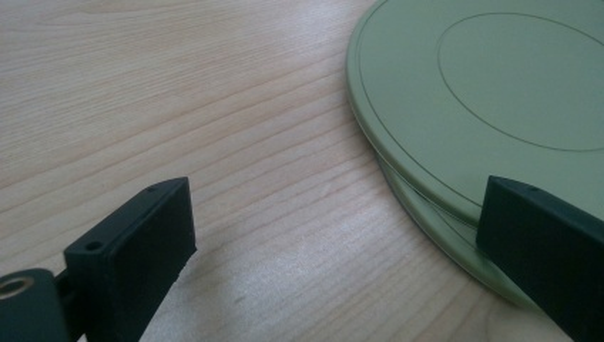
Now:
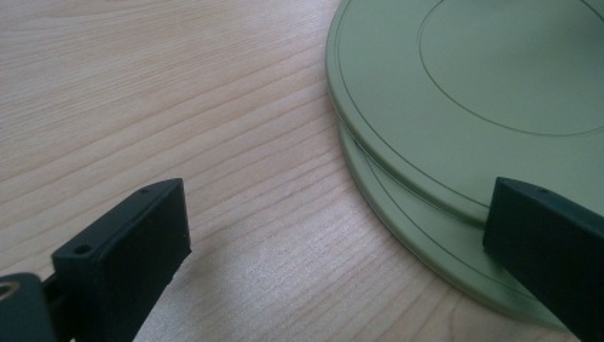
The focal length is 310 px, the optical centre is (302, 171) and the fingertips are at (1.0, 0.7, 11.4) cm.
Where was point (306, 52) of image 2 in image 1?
[325, 60]
